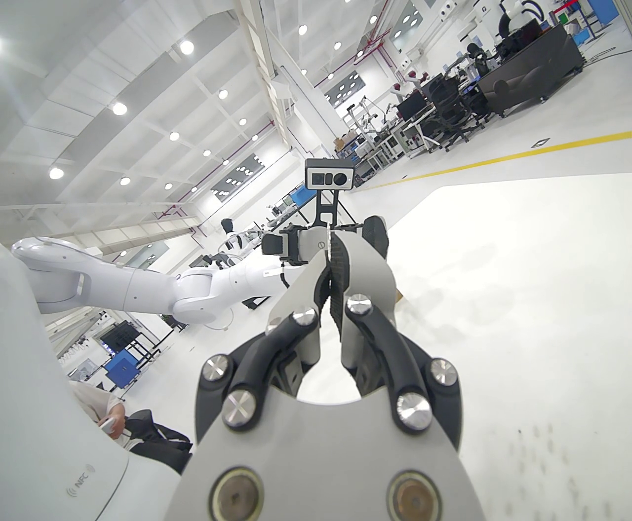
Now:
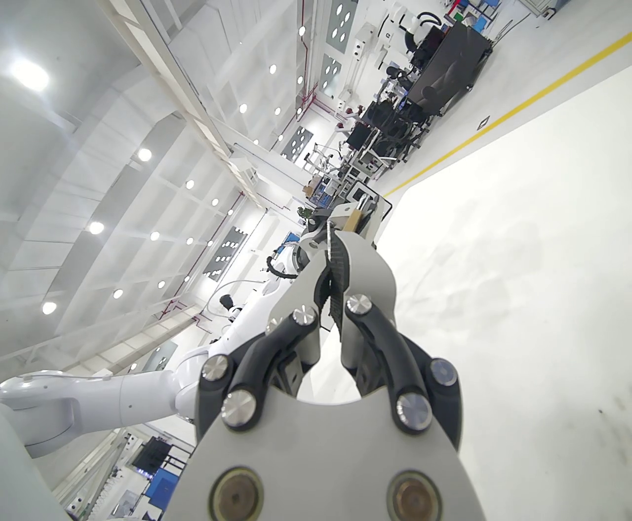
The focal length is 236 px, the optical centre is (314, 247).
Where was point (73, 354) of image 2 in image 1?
[69, 224]
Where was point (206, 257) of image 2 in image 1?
[218, 174]
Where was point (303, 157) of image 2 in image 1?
[346, 106]
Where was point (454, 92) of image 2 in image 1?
[526, 97]
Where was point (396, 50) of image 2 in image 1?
[486, 28]
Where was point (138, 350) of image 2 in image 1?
[131, 240]
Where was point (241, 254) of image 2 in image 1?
[253, 184]
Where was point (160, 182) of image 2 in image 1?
[194, 82]
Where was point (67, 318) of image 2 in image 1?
[71, 189]
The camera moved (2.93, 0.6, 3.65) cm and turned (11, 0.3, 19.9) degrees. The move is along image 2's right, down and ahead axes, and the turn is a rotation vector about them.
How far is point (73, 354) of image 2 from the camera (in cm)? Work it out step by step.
Match in image 1: (69, 224)
Lens distortion: too large to triangulate
Depth by eye: about 378.5 cm
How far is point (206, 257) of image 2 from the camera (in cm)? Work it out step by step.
Match in image 1: (218, 174)
Lens distortion: small
With the camera's turn undone = (218, 174) rotated by (-11, -0.3, -19.9) degrees = (208, 256)
Shift in x = 208 - 206 = 2 px, too small to triangulate
Depth by eye: about 584.8 cm
